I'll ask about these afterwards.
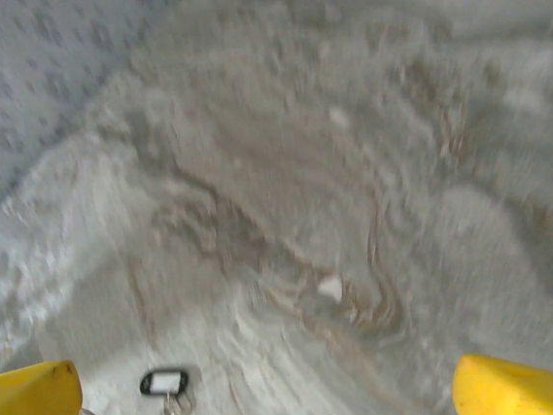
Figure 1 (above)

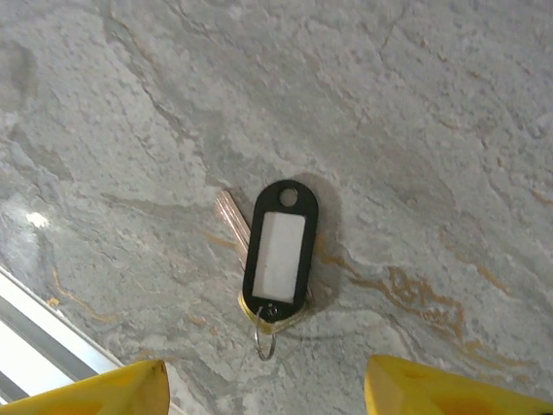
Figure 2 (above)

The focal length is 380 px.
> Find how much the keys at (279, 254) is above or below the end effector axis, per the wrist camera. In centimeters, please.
up by 0.9
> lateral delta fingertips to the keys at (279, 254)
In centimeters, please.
right by 0.5
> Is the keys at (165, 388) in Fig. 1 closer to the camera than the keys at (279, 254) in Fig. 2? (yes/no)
no
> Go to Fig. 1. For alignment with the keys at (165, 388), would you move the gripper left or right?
left
